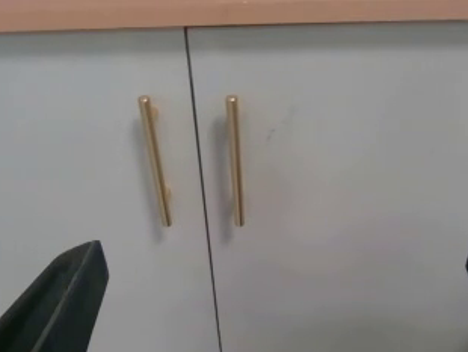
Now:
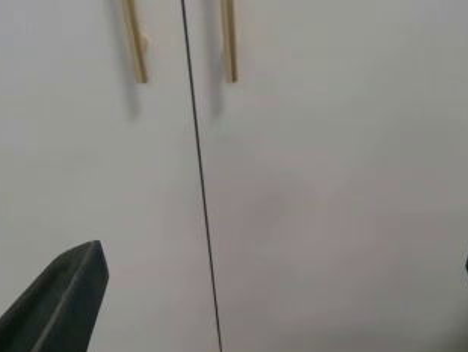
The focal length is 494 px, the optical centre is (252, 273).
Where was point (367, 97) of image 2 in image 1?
[350, 227]
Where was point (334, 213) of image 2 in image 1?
[324, 307]
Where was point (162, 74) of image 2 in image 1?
[183, 216]
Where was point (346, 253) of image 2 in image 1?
[335, 335]
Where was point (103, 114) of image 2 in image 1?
[133, 240]
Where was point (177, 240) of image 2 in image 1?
[191, 327]
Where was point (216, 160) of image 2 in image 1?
[225, 271]
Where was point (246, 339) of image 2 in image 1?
out of view
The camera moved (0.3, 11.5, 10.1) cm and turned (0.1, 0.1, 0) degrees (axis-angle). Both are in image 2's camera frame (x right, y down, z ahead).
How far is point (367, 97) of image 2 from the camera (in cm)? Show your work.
Match in image 1: (350, 227)
Lens distortion: small
Corrected for the turn = (350, 227) rotated by (-0.1, -0.1, 0) degrees = (349, 228)
Shift in y = 228 - 97 = 131 px
Pixels from centre = 228 - 273 = -45 px
Depth = (focal length * move down - pixels from centre * move ahead) / shift = (494 * 11.5 - (-45) * 10.1) / 131 = (5681 - (-454.5)) / 131 = 6135.5 / 131 = 46.8 cm
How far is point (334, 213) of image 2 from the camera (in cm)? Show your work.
Match in image 1: (324, 307)
Lens distortion: small
Corrected for the turn = (324, 307) rotated by (-0.1, -0.1, 0) degrees = (323, 308)
Shift in y = 308 - 213 = 95 px
Pixels from centre = 308 - 273 = 35 px
Depth = (focal length * move down - pixels from centre * move ahead) / shift = (494 * 11.5 - 35 * 10.1) / 95 = (5681 - 353.5) / 95 = 5327.5 / 95 = 56.1 cm
